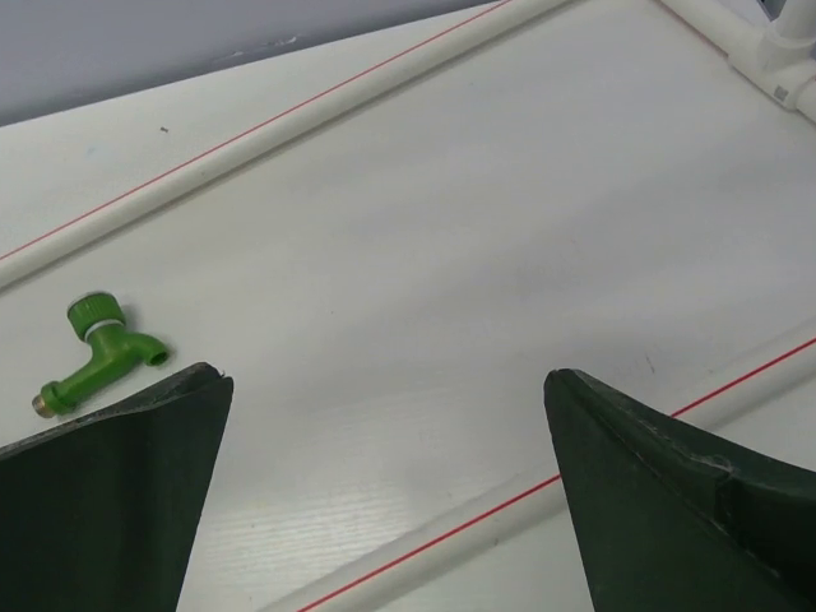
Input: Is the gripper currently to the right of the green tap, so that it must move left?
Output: Yes
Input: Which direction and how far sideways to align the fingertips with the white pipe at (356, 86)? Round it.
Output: Left 3cm
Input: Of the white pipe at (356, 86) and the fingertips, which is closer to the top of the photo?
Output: The white pipe at (356, 86)
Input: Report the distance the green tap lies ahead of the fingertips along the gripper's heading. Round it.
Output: 16cm
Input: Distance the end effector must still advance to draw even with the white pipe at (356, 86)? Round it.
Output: 40cm
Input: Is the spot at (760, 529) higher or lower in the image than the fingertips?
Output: Lower
